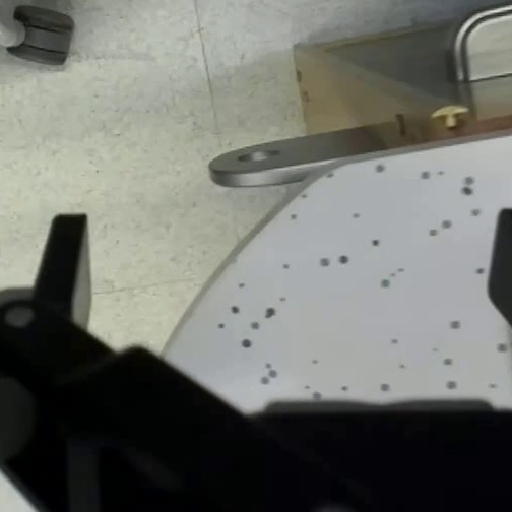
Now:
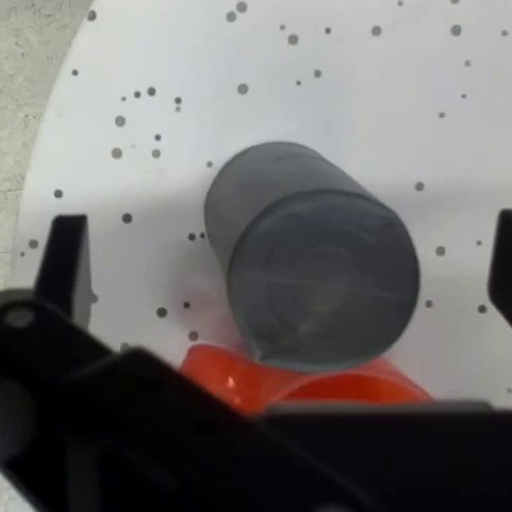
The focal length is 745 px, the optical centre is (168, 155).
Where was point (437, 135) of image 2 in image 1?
hidden
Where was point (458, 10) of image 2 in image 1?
[453, 371]
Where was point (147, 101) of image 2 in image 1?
hidden
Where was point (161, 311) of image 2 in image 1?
out of view
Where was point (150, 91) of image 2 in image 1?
hidden
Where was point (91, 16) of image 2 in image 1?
hidden
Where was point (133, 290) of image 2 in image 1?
out of view
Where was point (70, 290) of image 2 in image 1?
on the gripper
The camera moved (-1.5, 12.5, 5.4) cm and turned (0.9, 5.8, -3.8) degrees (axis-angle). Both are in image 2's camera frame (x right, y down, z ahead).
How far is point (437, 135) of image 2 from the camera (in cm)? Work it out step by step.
Match in image 1: hidden, so can't triangulate
Depth by eye ≈ 21.5 cm
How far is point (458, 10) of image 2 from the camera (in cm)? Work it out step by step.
Match in image 1: (453, 371)
Lens distortion: small
With the camera's turn undone = (453, 371) rotated by (-0.9, -5.8, 3.8) degrees = (356, 392)
Shift in y = 392 - 10 = 382 px
Pixels from centre = 392 - 155 = 237 px
Depth = (focal length * move down - pixels from centre * move ahead) / shift = (745 * 12.5 - 237 * 5.4) / 382 = (9312.5 - 1279.8) / 382 = 8032.7 / 382 = 21.0 cm
